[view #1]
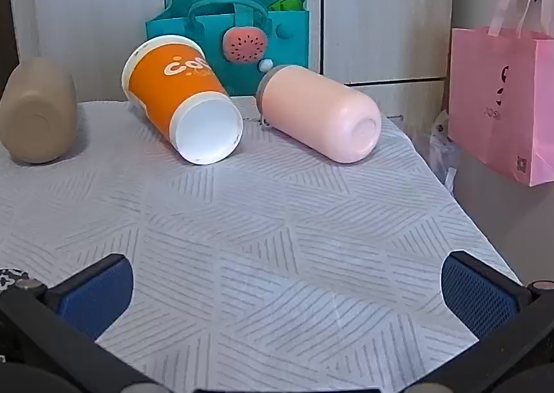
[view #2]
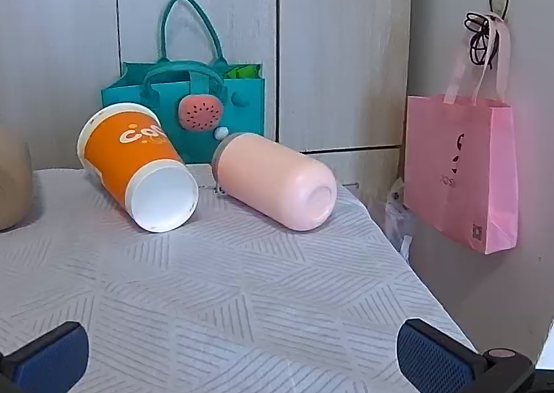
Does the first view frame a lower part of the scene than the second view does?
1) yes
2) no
1
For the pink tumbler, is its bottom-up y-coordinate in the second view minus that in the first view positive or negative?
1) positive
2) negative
2
